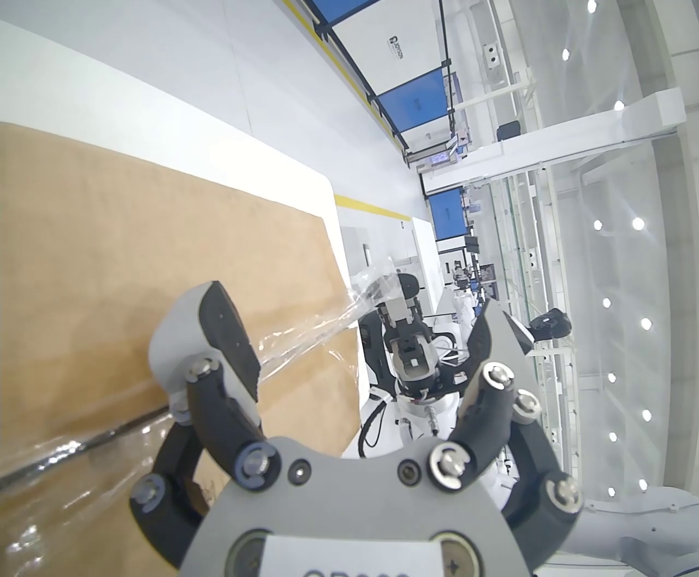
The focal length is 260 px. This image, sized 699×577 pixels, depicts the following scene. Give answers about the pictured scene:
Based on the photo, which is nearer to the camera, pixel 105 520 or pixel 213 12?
pixel 105 520

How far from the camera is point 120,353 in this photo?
0.10 metres

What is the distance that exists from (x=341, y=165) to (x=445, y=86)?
245.3cm

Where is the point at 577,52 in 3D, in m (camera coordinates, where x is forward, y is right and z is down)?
(4.721, 4.527, -4.842)

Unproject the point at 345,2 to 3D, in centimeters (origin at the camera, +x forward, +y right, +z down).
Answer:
(208.6, -10.2, -246.6)

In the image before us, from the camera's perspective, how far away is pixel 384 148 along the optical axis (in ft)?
12.88

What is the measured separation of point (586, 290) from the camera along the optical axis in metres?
5.82

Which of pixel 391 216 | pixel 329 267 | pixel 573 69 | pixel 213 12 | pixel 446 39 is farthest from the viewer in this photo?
pixel 573 69

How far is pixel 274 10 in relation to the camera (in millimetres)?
1697

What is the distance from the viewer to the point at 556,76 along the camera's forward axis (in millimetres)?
5185

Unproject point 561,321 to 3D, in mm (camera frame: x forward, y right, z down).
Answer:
(1655, 1332, 214)

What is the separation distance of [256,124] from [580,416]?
820.9cm

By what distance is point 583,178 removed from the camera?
5.69 meters

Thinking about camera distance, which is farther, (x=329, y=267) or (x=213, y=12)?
(x=213, y=12)

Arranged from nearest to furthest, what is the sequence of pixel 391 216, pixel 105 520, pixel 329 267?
pixel 105 520
pixel 329 267
pixel 391 216

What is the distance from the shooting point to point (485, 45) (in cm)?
498.9

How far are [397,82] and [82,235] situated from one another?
4.23 m

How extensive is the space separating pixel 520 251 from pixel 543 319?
19.256 ft

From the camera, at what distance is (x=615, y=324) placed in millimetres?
5367

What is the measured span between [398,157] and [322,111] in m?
3.00

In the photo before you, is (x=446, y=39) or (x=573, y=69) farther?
(x=573, y=69)

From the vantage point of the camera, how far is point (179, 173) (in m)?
0.14
